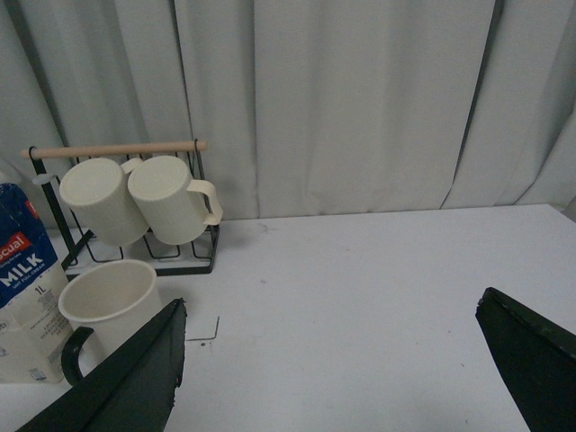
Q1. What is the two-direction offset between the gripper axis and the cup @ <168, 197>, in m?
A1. The sideways and vertical offset from the gripper's axis to the cup @ <168, 197> is 0.149m to the left and 0.117m down.

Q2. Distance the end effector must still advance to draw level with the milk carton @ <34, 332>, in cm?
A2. About 16.5cm, forward only.

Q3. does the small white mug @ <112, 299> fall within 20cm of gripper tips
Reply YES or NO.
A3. NO

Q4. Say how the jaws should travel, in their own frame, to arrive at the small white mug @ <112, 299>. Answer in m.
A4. Shift 0.215m to the left, 0.220m down and 0.239m forward.

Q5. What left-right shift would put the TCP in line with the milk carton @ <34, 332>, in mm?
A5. Should be 253mm to the left.

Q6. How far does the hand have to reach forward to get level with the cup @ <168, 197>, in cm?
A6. 30.0cm from the fingertips.

